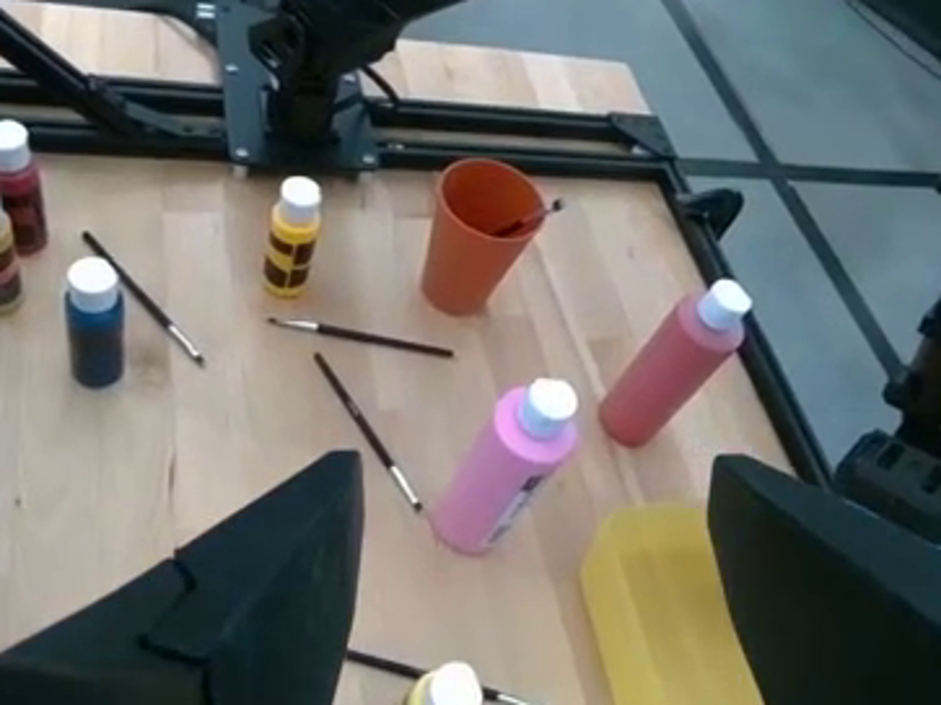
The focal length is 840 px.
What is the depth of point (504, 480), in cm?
48.3
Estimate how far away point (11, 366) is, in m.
0.548
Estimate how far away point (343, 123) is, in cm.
73.3
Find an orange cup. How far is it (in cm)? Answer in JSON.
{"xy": [486, 193], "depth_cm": 64.7}
